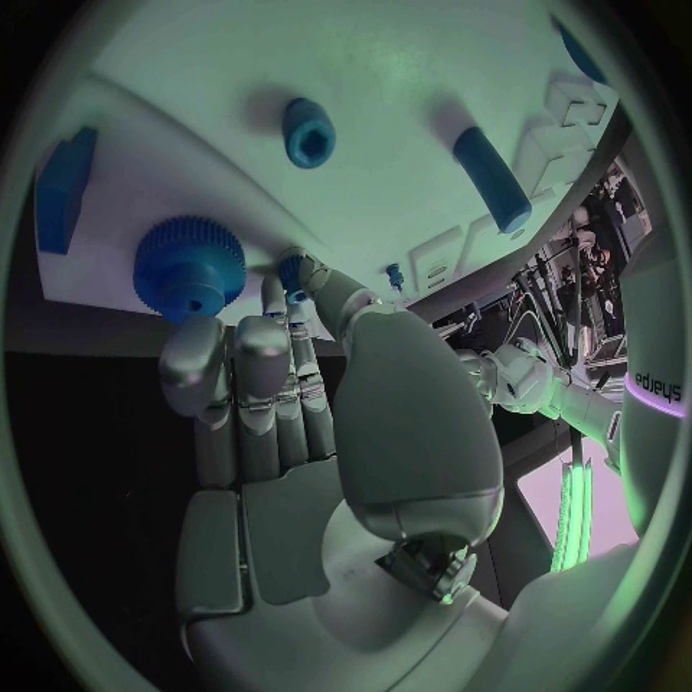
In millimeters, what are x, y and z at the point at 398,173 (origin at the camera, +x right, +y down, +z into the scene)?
(28, -66, 77)

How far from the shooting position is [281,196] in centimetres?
6.9

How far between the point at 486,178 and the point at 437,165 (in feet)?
0.10

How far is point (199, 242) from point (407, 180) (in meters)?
0.10

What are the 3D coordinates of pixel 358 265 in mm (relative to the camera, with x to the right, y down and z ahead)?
(14, -52, 154)

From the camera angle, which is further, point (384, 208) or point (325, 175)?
point (384, 208)

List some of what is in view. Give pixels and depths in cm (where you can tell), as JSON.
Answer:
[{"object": "blue block", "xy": [64, 186]}, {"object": "blue gear", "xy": [189, 265], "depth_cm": 7.0}]

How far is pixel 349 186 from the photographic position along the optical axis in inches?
3.10

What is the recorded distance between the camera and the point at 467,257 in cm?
18.8

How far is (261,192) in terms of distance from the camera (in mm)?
69

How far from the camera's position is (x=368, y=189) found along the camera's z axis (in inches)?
3.27

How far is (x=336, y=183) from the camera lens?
75 mm

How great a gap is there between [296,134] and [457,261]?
8.91 inches

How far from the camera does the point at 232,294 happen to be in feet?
0.34

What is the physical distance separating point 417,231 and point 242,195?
122 mm

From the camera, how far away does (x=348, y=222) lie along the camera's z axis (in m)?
0.10

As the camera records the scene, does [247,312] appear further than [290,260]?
Yes

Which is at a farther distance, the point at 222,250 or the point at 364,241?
the point at 364,241
